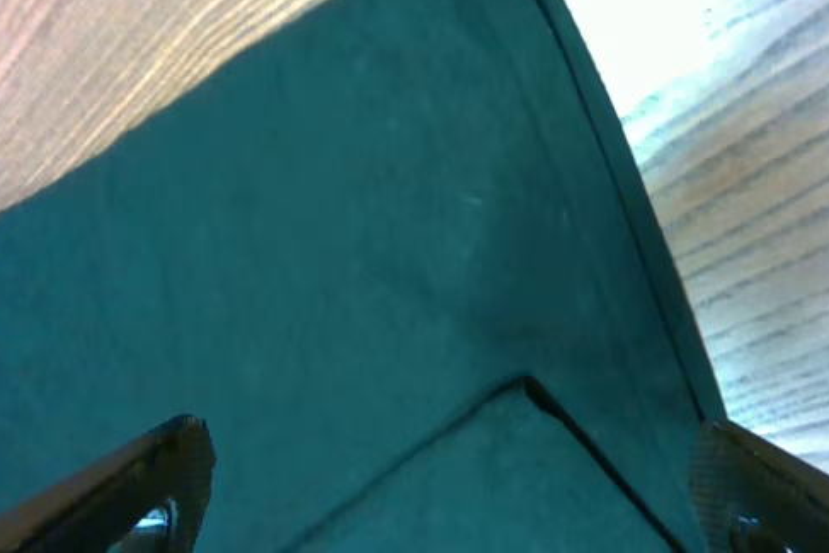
Query: What advance is still needed to bring the fingertips level with the fabric located at column 358, row 240? Roughly is fine.
Result: 14 cm
Query: Sideways, where's the fabric located at column 358, row 240 compared to the fingertips? Roughly is fine.
Result: 4 cm left
